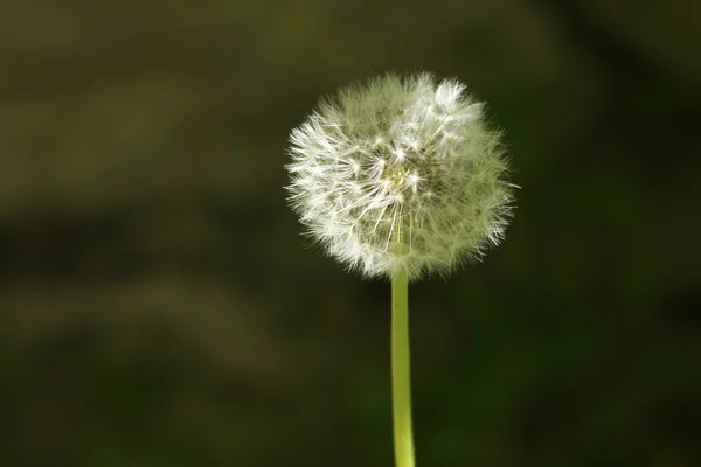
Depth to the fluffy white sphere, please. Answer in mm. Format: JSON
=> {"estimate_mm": 220}
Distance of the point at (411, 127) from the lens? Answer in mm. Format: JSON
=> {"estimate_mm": 223}
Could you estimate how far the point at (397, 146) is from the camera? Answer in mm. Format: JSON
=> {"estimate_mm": 222}
